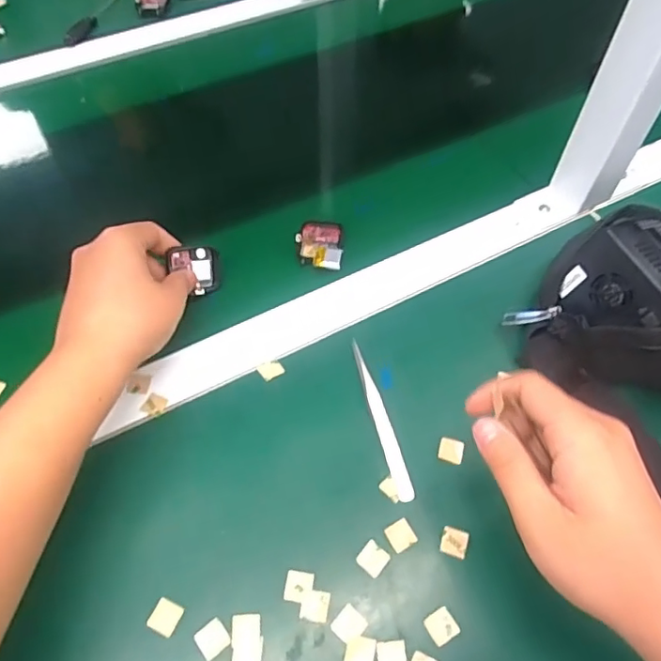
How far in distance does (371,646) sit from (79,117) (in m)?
1.040

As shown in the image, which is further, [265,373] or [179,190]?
[179,190]

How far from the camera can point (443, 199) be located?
0.754 m

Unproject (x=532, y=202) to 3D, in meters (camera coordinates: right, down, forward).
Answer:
(0.182, -0.115, 0.502)

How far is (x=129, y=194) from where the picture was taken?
1.101 metres

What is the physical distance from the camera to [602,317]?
1.248 feet

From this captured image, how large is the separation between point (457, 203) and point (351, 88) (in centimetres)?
24.9

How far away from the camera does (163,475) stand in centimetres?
36.0

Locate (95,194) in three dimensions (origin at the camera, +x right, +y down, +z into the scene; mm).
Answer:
(-455, -262, 1076)

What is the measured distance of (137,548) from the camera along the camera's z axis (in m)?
0.333

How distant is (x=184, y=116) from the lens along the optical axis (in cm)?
106.2

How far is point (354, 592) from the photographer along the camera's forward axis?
0.325 m

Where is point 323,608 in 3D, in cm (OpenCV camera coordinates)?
(-0.4, 16.0, 32.0)

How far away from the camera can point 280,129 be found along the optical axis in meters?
1.105

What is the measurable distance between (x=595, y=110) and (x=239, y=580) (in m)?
0.427

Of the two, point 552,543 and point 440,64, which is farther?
point 440,64

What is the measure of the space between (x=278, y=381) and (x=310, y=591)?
13.9 cm

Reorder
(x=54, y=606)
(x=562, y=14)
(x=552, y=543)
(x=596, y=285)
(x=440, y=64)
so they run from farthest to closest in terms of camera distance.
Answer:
(x=440, y=64)
(x=562, y=14)
(x=596, y=285)
(x=54, y=606)
(x=552, y=543)

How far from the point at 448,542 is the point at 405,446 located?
64 mm

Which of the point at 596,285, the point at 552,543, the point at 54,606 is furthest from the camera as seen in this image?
the point at 596,285

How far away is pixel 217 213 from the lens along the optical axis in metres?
1.185

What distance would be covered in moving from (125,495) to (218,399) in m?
0.085

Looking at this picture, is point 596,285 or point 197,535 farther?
point 596,285
